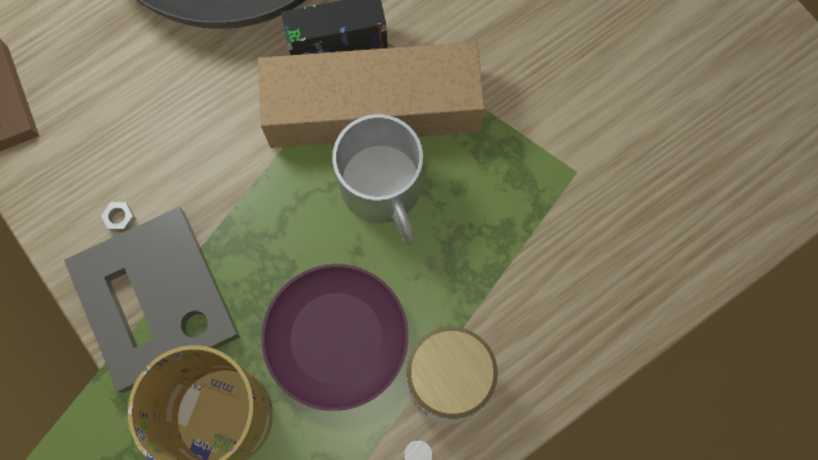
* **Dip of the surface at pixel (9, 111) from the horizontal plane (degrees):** 0
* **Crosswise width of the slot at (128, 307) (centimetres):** 2
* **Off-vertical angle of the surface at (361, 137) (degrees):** 0
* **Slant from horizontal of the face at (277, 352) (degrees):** 32
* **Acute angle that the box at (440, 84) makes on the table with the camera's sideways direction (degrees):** 5
